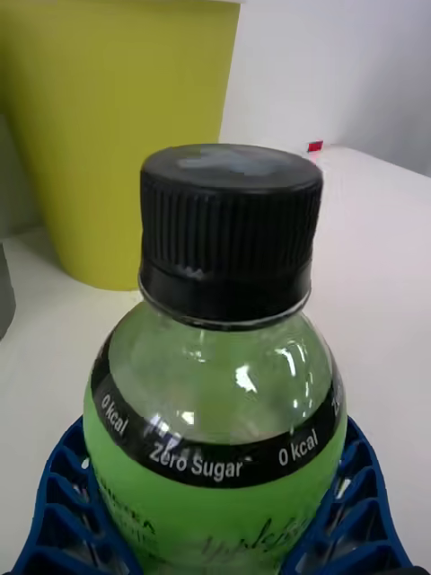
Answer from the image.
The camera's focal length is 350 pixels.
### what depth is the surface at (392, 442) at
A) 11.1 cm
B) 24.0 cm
B

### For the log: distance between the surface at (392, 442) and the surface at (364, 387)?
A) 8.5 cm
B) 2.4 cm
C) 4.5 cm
C

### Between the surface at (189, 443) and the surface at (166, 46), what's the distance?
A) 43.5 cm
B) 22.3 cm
B

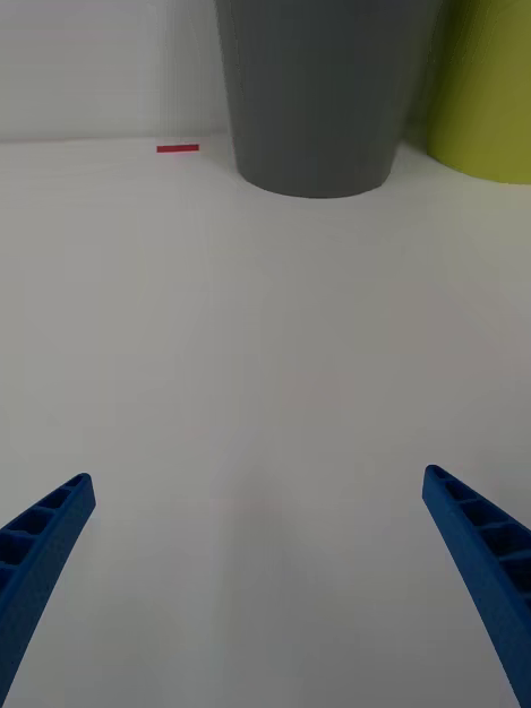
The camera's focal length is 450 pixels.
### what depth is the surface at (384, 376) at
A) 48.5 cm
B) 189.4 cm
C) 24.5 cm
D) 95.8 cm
C

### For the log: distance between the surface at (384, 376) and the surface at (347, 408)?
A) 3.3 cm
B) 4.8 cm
A

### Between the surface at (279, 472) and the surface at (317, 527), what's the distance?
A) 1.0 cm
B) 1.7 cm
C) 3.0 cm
C

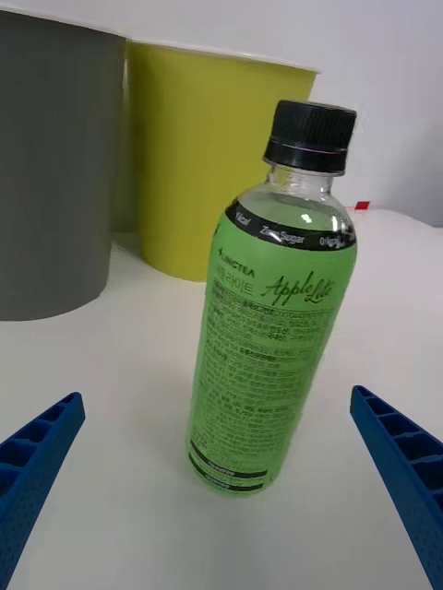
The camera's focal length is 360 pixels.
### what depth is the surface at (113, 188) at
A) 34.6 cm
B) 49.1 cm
A

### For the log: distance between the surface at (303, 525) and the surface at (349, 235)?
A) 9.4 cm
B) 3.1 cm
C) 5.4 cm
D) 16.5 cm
D

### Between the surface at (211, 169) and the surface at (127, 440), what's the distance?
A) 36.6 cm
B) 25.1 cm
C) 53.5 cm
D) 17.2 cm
B

